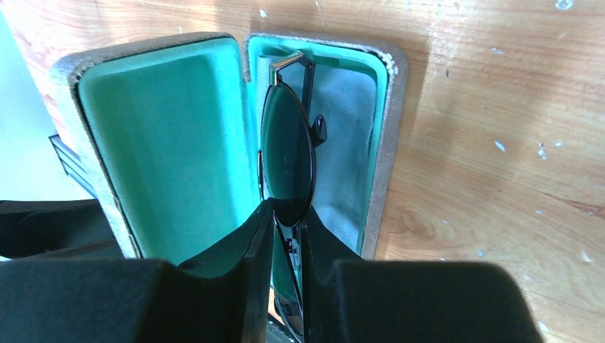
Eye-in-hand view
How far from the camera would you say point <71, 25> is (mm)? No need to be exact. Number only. 268
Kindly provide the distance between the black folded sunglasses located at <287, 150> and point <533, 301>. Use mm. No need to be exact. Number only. 108
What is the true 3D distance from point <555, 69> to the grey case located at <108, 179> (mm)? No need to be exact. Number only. 134
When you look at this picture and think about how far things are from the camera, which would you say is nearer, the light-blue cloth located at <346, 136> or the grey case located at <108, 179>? grey case
